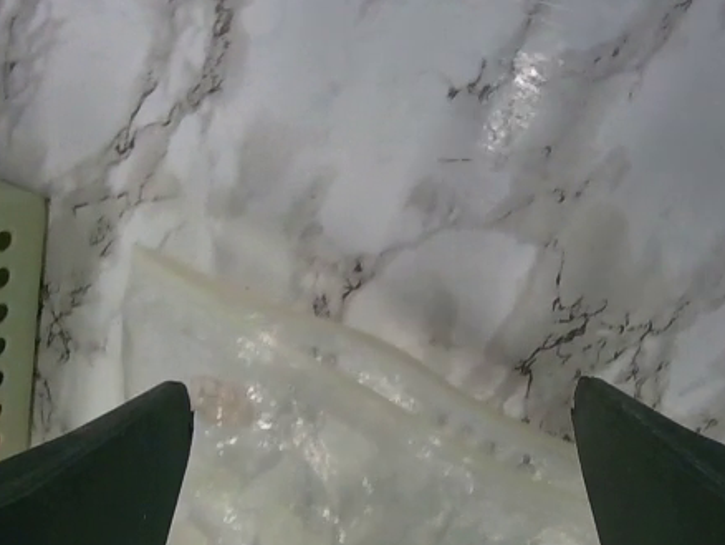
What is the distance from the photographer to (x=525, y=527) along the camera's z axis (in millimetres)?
225

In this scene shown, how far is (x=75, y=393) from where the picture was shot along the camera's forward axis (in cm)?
28.3

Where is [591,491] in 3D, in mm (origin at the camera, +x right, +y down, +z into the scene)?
(47, 45, 128)

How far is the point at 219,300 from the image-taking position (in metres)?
0.250

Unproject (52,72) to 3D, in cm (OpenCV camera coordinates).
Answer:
(-11.6, -7.5, 25.5)

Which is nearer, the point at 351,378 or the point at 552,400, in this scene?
the point at 552,400

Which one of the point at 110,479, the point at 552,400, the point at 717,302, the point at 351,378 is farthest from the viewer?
the point at 351,378

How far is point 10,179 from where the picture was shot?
0.892 feet

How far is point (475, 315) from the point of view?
0.709 feet

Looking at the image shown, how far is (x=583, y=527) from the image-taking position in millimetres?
219

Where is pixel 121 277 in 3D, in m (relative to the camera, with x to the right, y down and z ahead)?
(-0.095, 0.002, 0.263)

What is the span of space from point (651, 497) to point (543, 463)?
0.127 metres

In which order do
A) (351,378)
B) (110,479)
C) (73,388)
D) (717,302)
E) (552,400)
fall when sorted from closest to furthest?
1. (110,479)
2. (717,302)
3. (552,400)
4. (351,378)
5. (73,388)

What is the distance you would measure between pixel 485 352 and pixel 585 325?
3.4 cm

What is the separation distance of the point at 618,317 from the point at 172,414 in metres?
0.137

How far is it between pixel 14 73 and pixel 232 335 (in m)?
0.131

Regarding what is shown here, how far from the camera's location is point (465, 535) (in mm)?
233

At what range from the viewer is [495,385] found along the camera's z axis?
21.8 cm

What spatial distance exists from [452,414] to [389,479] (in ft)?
0.122

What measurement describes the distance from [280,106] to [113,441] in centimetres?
14.4

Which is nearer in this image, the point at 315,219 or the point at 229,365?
the point at 315,219

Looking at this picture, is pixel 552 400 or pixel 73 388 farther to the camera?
pixel 73 388

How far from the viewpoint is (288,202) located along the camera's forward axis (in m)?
0.232
